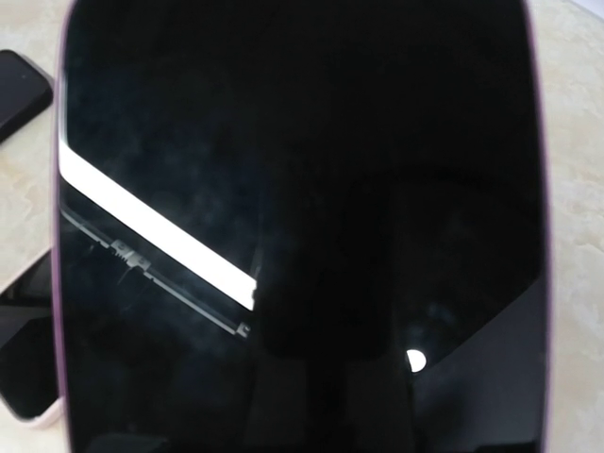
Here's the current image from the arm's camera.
### closest to cam between point (51, 51) and point (589, 388)?
[A] point (589, 388)
[B] point (51, 51)
A

### Point (33, 171) vs point (567, 387), which is nearer the lens?
[A] point (33, 171)
[B] point (567, 387)
B

### camera distance: point (31, 135) less than point (44, 391)?
[A] Yes
[B] No
B

### What distance separates point (576, 36) from the camera?
[A] 73.0 centimeters
[B] 21.4 centimeters
[C] 39.5 centimeters
C

### Using depth, how far is point (33, 171) from point (576, 36)?
[A] 166.2 centimeters
[B] 24.8 centimeters
[C] 46.7 centimeters
[D] 88.1 centimeters
C

